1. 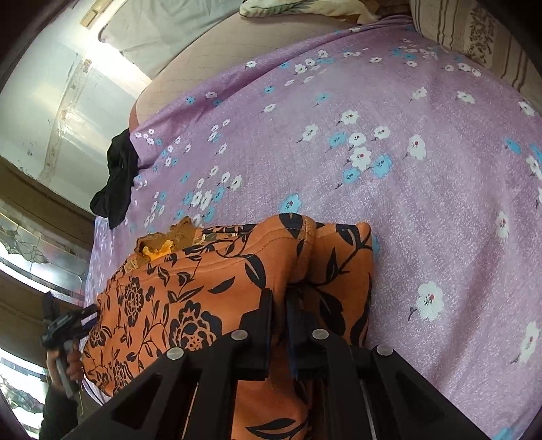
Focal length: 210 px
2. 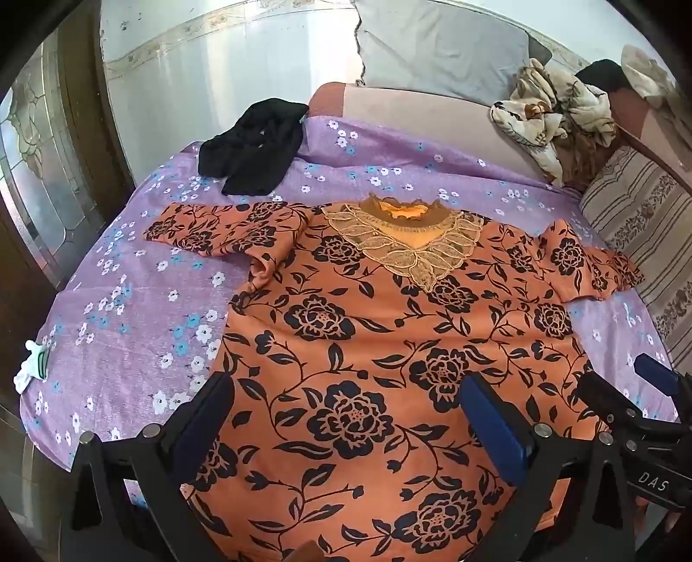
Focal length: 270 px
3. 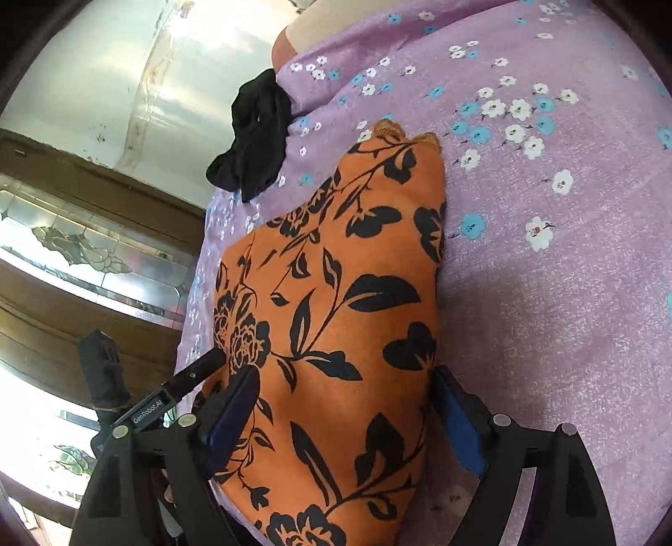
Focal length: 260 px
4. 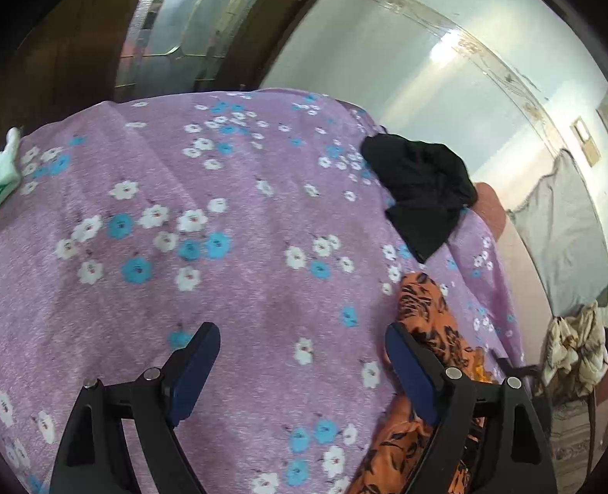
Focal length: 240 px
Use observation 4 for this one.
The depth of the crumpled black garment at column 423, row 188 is 43.7 cm.
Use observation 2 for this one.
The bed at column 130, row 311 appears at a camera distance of 30.1 cm.
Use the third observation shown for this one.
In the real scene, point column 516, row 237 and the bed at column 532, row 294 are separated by 3.6 cm, point to point.
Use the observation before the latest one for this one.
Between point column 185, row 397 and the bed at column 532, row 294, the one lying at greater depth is point column 185, row 397.
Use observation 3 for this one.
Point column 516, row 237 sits 12.2 cm from the camera.
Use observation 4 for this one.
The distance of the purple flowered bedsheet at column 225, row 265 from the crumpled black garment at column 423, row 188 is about 41.8 cm.
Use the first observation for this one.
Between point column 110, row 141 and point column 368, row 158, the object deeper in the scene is point column 110, row 141.
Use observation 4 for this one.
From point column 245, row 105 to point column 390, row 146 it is 31.5 cm.
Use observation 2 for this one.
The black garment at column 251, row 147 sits 52.2 cm from the camera.
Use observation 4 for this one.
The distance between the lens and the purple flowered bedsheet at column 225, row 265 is 19.2 cm.
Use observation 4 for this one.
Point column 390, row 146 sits 47.4 cm from the camera.
